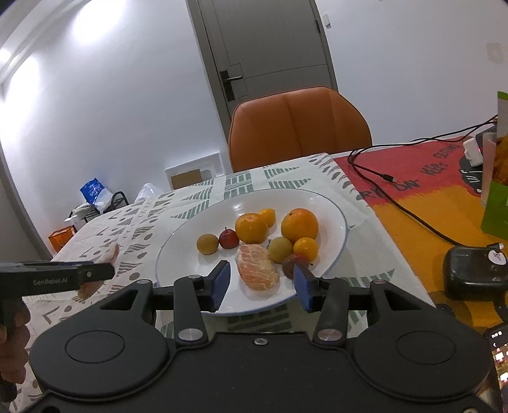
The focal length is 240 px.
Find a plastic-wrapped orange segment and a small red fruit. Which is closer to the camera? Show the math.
Plastic-wrapped orange segment: pixel (256, 268), depth ≈ 21.9 cm
Small red fruit: pixel (228, 240), depth ≈ 27.9 cm
Comparison: 21.9 < 27.9
Closer to the camera: plastic-wrapped orange segment
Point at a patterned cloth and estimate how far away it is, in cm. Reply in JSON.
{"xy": [142, 227], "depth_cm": 39.4}
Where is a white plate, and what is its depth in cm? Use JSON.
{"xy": [178, 258], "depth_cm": 25.9}
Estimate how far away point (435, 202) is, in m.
0.267
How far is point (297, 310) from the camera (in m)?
0.190
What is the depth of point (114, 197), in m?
1.677
